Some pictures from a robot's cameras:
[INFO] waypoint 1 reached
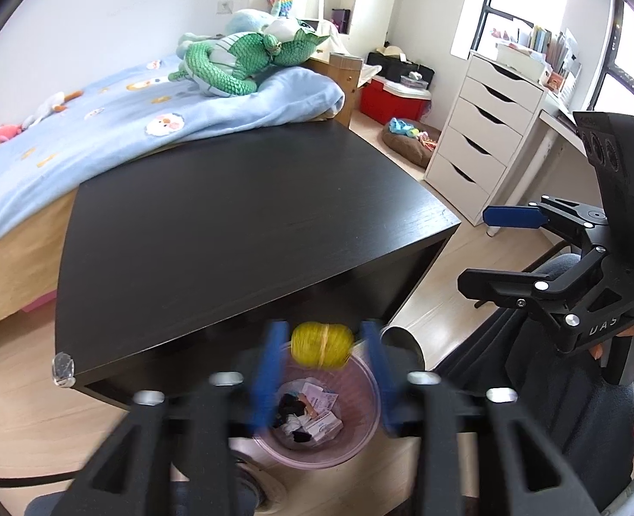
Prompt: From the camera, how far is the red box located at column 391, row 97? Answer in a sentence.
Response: The camera is 1.40 m from the red box located at column 391, row 97.

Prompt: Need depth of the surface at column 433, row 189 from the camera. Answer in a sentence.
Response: It's about 1.15 m away.

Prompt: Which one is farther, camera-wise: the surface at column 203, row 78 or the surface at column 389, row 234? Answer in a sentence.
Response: That's the surface at column 203, row 78.

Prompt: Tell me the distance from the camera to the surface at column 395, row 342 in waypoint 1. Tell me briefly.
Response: About 0.60 m.

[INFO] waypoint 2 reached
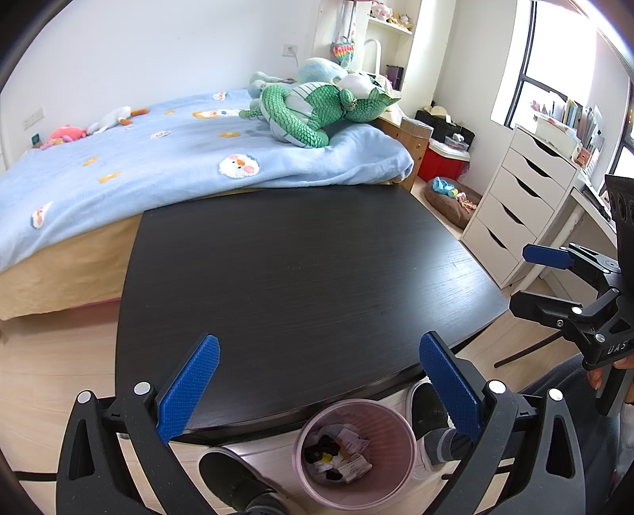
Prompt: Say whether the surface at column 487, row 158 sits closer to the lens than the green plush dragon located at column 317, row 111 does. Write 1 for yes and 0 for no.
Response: 0

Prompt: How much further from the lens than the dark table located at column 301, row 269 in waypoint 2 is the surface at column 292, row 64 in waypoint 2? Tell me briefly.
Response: Looks like 0.78 m.

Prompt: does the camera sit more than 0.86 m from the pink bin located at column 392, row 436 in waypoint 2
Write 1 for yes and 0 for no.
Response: 0

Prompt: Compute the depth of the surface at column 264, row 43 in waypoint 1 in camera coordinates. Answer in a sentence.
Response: I'd estimate 0.47 m.

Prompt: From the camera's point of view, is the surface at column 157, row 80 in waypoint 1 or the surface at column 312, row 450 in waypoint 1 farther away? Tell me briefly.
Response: Looks like the surface at column 157, row 80 in waypoint 1.

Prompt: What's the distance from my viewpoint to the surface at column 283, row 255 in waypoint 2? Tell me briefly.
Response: Somewhere near 0.34 m.

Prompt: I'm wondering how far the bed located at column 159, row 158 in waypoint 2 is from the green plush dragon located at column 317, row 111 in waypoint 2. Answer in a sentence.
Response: I'd say 0.42 m.

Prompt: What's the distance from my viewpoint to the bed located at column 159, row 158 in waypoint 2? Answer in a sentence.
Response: I'd estimate 0.48 m.

